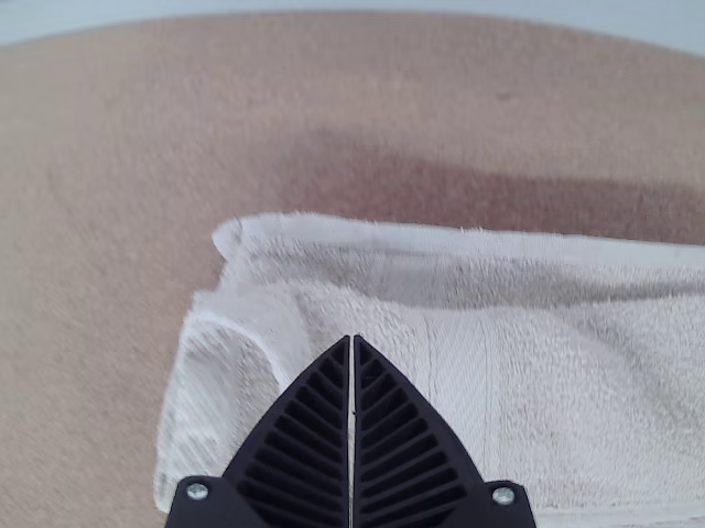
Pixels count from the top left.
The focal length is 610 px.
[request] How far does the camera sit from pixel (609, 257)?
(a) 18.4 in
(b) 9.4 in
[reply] (b) 9.4 in
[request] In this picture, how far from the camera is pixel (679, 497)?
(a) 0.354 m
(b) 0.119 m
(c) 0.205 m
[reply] (c) 0.205 m
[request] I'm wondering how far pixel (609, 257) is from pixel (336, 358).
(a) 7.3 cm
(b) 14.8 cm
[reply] (b) 14.8 cm
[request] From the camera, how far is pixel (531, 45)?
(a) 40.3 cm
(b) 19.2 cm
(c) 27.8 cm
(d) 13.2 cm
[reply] (c) 27.8 cm
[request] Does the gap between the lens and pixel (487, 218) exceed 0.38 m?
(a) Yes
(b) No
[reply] (b) No
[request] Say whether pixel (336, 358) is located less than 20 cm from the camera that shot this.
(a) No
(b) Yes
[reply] (b) Yes
